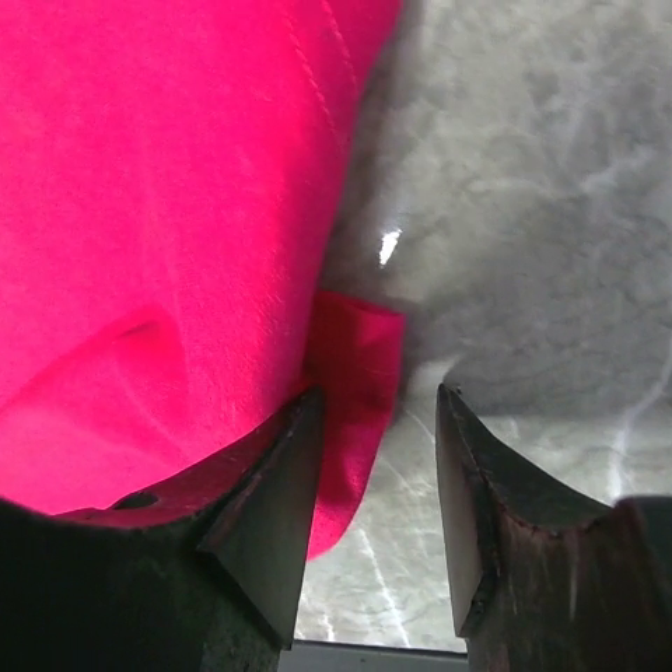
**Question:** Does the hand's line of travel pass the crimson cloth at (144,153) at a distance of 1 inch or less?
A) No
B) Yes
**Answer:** A)

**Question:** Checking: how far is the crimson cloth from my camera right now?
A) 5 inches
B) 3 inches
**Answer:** A)

